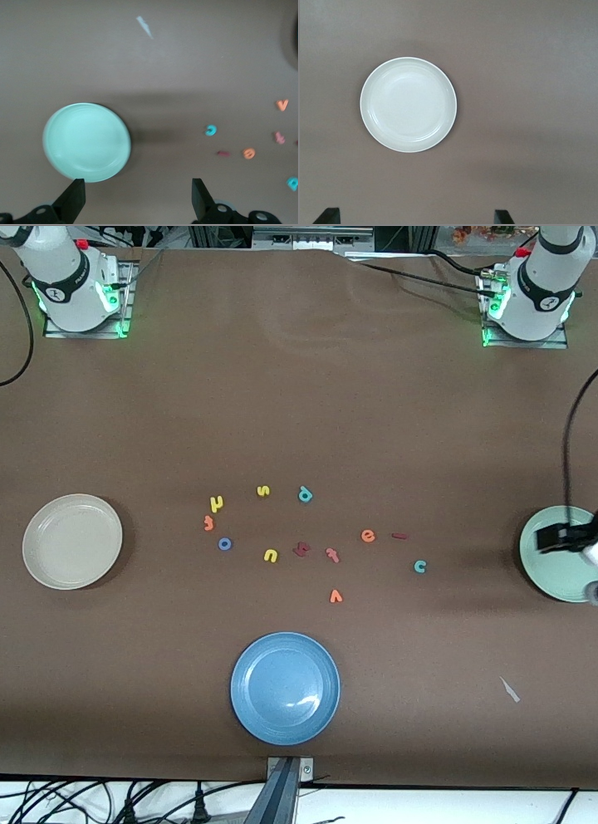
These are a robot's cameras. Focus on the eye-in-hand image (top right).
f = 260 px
The spot at pixel (551, 169) is at a depth of 59.6 centimetres.
The beige plate at (408, 105) is at a depth of 55.4 centimetres.
The spot at pixel (421, 20) is at a depth of 53.0 centimetres.
The spot at pixel (341, 107) is at a depth of 55.6 centimetres.
The spot at pixel (567, 29) is at a depth of 54.4 centimetres.
